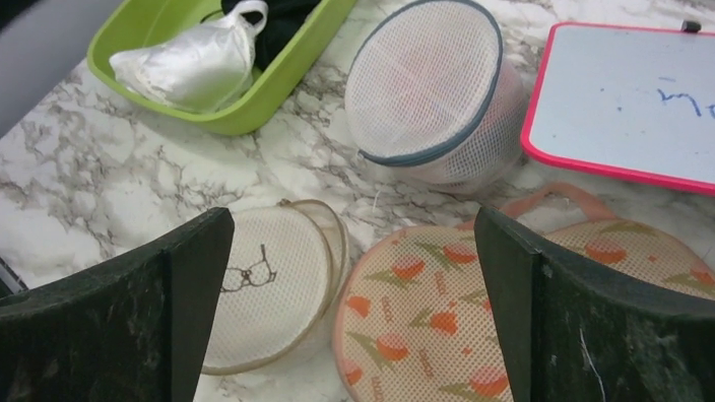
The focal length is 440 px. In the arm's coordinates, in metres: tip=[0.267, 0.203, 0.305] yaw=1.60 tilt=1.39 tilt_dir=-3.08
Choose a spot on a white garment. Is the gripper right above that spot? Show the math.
White garment: at (186, 72)
Where the gripper would land: (418, 327)
Error right in the picture ≈ -0.244 m
Error up in the picture ≈ 0.279 m
Picture right, in the arm's axes = (cos(yaw), sin(yaw)) = (cos(1.60), sin(1.60)) = (-0.029, 1.000)
Picture up, in the arm's axes = (-sin(yaw), cos(yaw)) = (-1.000, -0.029)
Move = error right × picture right + error up × picture up = -0.244 × (-0.029, 1.000) + 0.279 × (-1.000, -0.029) = (-0.272, -0.252) m
Goal = tip + move = (0.267, 0.203) + (-0.272, -0.252) = (-0.005, -0.049) m
Distance to move = √((-0.272)² + (-0.252)²) = 0.371 m
Lined up (within 0.02 m)? 0.371 ≥ 0.02, so no
